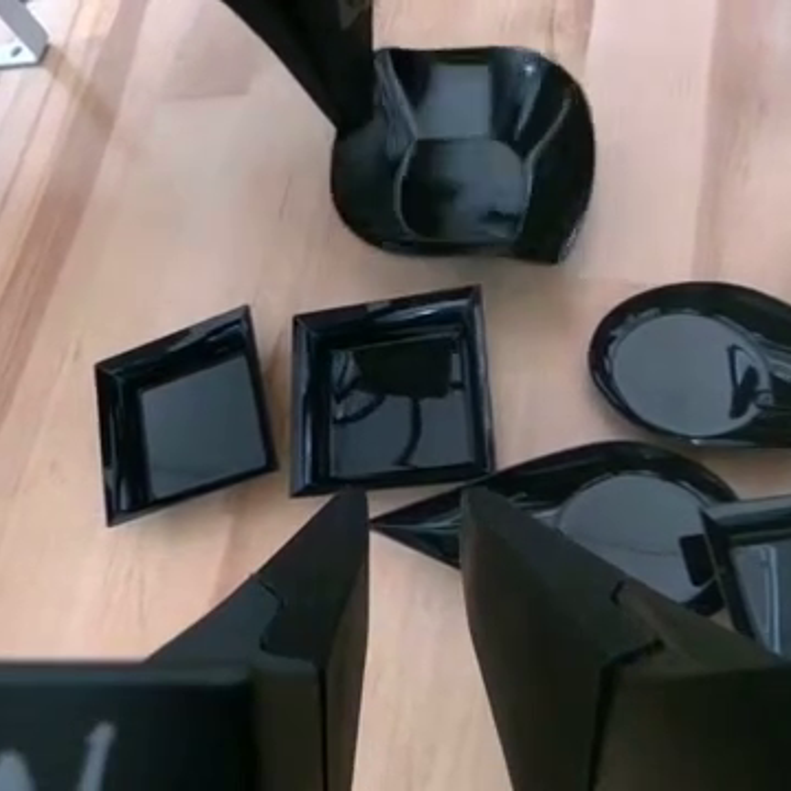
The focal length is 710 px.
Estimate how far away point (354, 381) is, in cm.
23.1
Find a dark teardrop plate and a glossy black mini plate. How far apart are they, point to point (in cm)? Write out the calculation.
Dark teardrop plate: at (726, 370), depth ~ 18.8 cm
Glossy black mini plate: at (394, 416), depth ~ 22.2 cm
Difference across the image ~ 8.7 cm
Depth difference = 22.2 - 18.8 = 3.4 cm
Distance = sqrt(difference across the image**2 + depth difference**2) = sqrt(8.7**2 + 3.4**2) = 9.3 cm
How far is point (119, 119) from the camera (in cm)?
32.4
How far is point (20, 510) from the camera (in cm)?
26.1
